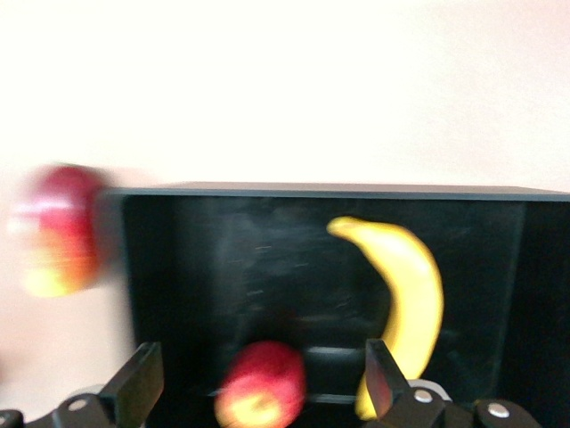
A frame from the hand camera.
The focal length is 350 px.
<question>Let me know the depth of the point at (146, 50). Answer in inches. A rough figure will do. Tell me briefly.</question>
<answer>The distance from the camera to the point at (146, 50) is 11 inches.</answer>
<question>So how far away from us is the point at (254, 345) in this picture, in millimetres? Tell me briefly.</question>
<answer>The z-distance from the camera to the point at (254, 345) is 333 millimetres.</answer>
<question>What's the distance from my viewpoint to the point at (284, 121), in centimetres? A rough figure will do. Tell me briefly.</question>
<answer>The distance from the camera to the point at (284, 121) is 29 centimetres.</answer>
